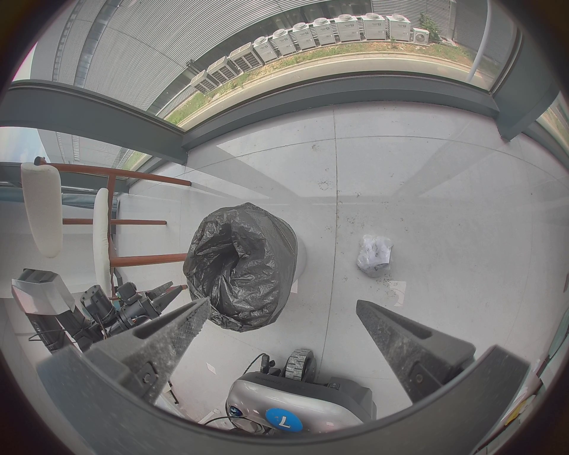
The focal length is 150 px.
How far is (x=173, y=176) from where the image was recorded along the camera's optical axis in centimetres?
81.6

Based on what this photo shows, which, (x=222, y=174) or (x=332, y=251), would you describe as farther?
(x=222, y=174)

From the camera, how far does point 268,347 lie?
0.519 metres

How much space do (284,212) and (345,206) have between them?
192mm

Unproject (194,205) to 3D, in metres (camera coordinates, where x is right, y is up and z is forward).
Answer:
(-0.445, 0.114, 0.699)

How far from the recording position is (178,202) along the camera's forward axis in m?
0.769

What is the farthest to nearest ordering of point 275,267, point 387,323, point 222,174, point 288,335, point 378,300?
point 222,174 > point 288,335 > point 378,300 > point 275,267 > point 387,323

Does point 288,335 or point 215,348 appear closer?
point 288,335

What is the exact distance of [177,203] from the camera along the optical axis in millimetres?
776

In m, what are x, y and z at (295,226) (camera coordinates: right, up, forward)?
(0.035, 0.006, 0.480)

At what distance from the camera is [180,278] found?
0.766 m

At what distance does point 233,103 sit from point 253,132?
165 millimetres

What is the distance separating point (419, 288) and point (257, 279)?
1.436 feet

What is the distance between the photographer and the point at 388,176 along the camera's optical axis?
0.367 m

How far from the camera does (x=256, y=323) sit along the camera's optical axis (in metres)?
0.251

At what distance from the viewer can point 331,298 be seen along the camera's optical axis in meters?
0.429

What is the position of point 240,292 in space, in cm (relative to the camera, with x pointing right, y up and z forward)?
(-7.8, -11.4, 25.6)

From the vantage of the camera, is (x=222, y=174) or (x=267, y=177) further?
(x=222, y=174)

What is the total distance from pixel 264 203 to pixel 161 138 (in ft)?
2.195

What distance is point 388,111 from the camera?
0.352 metres

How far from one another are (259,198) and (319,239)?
0.251 meters

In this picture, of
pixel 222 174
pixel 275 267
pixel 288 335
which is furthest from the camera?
pixel 222 174

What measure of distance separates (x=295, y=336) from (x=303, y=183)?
523mm
